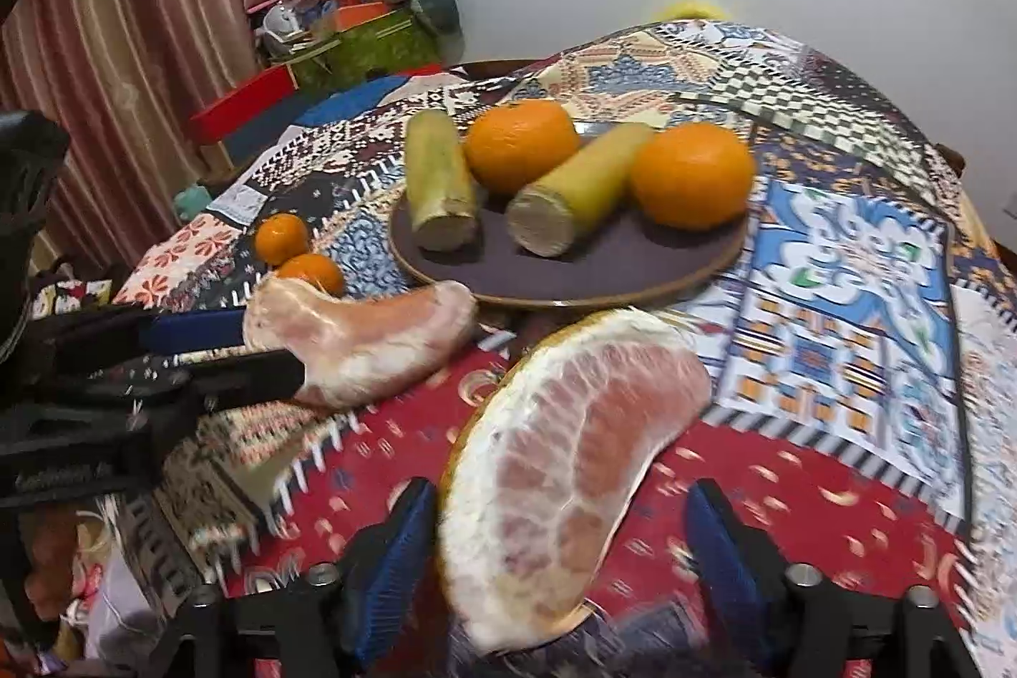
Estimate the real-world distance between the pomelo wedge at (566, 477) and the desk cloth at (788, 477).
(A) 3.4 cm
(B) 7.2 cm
B
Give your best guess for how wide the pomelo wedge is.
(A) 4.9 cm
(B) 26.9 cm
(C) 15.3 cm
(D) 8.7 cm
A
